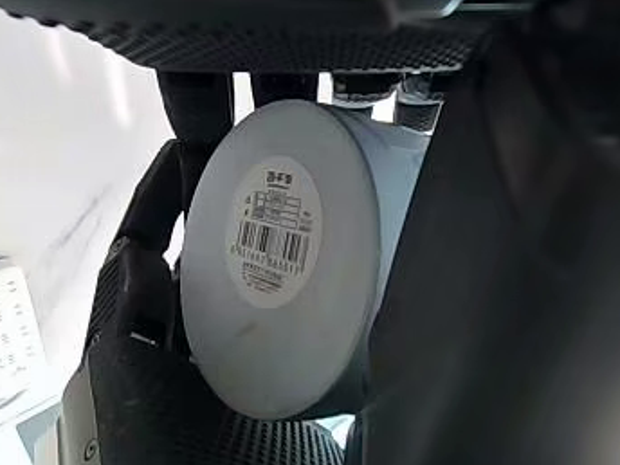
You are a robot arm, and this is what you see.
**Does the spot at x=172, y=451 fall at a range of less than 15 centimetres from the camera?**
yes

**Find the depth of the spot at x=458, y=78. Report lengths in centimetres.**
5.9 centimetres

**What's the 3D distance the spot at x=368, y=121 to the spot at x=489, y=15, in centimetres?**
3.2 centimetres

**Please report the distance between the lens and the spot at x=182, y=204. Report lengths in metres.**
0.142 metres

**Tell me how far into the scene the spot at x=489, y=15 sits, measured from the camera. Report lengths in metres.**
0.058 metres

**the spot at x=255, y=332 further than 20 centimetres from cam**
no

